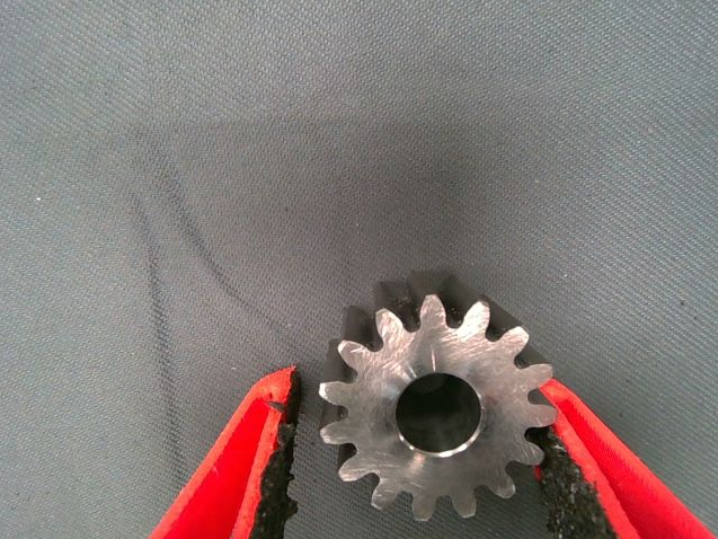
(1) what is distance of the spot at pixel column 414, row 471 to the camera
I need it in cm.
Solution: 7.7 cm
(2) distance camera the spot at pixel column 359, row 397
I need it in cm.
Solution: 7.5 cm
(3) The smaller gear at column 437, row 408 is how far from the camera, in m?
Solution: 0.085 m
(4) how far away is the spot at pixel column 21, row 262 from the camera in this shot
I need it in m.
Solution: 0.097 m
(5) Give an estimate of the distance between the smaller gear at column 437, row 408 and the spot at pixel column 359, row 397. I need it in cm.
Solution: 1.9 cm
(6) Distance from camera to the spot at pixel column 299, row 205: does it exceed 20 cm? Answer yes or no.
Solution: no
